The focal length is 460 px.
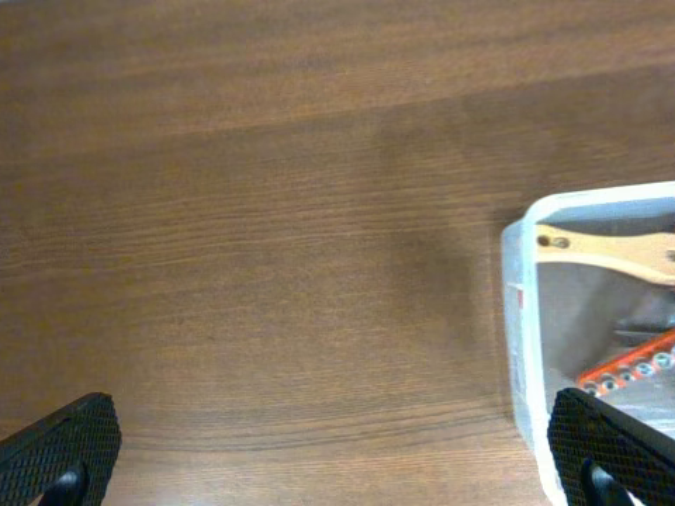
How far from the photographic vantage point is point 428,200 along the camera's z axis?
36.3 centimetres

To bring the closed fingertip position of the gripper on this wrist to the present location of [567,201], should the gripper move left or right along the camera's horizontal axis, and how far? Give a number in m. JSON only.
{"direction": "right", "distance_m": 0.130}

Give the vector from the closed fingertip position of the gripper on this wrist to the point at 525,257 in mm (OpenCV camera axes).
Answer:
(108, -31, 164)

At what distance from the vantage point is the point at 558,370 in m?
0.351

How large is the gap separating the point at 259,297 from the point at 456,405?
0.587 ft

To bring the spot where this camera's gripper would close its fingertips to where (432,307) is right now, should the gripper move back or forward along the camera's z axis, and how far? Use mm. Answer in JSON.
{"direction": "forward", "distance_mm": 266}

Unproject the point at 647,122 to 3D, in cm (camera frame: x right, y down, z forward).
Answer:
(23.8, -10.0, 34.8)

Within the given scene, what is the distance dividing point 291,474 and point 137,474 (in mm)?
133

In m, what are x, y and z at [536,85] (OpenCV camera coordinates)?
(0.156, -0.132, 0.356)

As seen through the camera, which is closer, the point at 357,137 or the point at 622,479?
the point at 622,479

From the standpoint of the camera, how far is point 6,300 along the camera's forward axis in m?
0.396

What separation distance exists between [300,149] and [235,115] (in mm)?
62

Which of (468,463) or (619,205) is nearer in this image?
(619,205)

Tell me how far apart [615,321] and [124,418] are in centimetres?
40.5

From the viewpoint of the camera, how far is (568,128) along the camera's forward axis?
353 mm

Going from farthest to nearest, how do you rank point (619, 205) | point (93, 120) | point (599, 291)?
point (93, 120) > point (599, 291) > point (619, 205)

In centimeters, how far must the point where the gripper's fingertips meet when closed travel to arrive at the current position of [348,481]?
30.9

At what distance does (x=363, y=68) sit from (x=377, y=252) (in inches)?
5.88

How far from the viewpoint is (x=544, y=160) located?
35.5 cm

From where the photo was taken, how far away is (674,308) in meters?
0.344

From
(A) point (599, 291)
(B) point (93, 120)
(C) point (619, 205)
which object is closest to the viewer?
(C) point (619, 205)

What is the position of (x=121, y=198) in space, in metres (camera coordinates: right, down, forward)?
(-0.184, -0.046, 0.387)

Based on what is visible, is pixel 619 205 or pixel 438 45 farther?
pixel 438 45

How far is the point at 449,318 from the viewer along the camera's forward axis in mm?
360

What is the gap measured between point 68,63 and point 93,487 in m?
0.416

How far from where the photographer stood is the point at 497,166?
1.175 ft

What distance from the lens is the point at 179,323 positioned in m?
0.380
